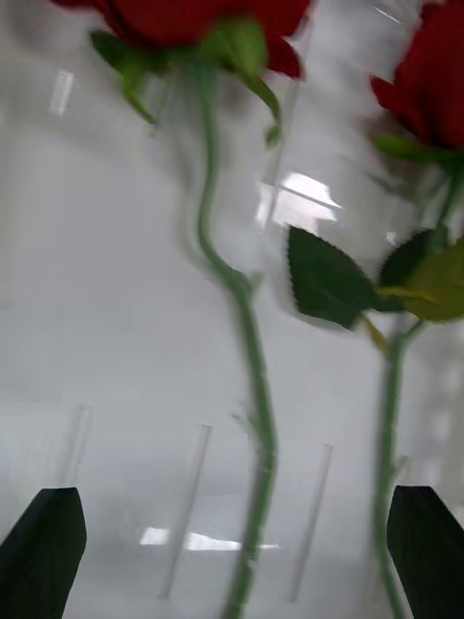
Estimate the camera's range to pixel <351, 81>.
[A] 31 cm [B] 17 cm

[B] 17 cm

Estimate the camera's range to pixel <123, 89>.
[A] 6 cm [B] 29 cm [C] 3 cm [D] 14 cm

[D] 14 cm

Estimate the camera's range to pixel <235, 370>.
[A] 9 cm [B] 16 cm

[B] 16 cm

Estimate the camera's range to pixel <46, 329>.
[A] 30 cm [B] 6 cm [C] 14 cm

[C] 14 cm

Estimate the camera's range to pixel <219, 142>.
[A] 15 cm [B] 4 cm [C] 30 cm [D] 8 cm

[A] 15 cm

